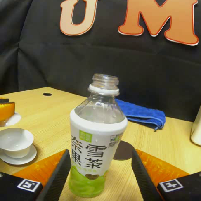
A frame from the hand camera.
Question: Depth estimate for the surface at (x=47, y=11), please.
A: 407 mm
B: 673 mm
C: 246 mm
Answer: B: 673 mm

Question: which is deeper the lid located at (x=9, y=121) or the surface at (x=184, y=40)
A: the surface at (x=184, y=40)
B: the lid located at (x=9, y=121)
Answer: A: the surface at (x=184, y=40)

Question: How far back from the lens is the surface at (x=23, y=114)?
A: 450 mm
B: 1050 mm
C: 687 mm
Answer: A: 450 mm

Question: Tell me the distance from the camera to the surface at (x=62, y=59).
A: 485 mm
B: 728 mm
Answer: B: 728 mm

